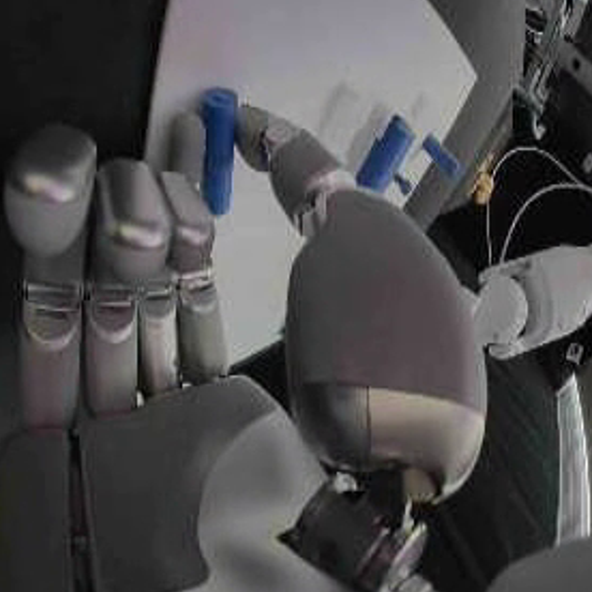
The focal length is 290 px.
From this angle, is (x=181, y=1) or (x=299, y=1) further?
(x=299, y=1)

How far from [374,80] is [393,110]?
0.159 feet

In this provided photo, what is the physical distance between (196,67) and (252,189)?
79mm

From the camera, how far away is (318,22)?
11.2 cm

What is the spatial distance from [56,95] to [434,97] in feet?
1.005

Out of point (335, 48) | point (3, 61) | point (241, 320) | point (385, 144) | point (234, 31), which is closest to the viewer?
point (3, 61)

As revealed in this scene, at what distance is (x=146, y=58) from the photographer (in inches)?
3.14

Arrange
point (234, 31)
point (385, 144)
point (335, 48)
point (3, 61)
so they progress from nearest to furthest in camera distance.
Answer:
point (3, 61) < point (234, 31) < point (335, 48) < point (385, 144)

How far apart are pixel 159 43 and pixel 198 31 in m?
0.015

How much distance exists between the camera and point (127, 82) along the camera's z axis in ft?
0.266

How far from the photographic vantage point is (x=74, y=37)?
0.186ft

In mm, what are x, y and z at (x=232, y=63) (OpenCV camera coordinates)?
(-24, -77, 101)

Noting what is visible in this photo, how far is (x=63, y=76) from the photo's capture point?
0.063 m

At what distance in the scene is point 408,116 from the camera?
23.5 centimetres

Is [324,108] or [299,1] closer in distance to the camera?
[299,1]

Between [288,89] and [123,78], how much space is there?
8.2cm

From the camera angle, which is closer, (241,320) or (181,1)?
(181,1)

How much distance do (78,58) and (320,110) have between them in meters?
0.131

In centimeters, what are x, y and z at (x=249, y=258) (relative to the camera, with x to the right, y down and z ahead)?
(-3.6, -2.3, 22.3)

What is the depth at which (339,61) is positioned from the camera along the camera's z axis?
0.138 m

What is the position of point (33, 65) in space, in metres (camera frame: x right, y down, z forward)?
(-0.083, -0.057, 0.053)

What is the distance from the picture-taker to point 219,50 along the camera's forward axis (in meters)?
0.093

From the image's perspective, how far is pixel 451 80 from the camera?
252mm
